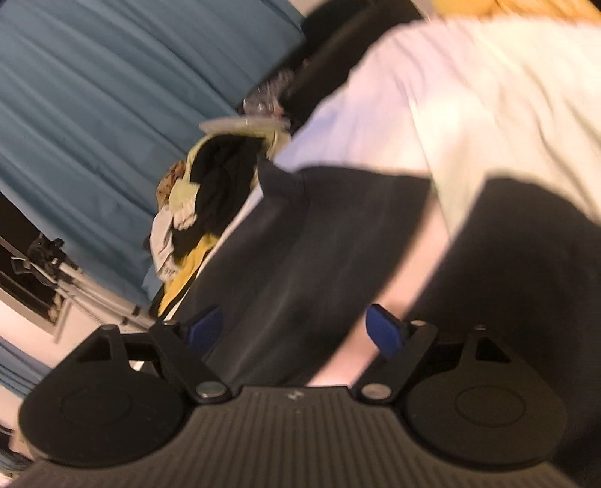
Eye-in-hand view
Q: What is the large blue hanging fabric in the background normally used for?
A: Covering a window.
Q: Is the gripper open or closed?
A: It is open.
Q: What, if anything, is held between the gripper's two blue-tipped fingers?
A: Nothing is held between the fingers.
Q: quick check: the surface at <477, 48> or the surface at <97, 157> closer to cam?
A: The surface at <477, 48>.
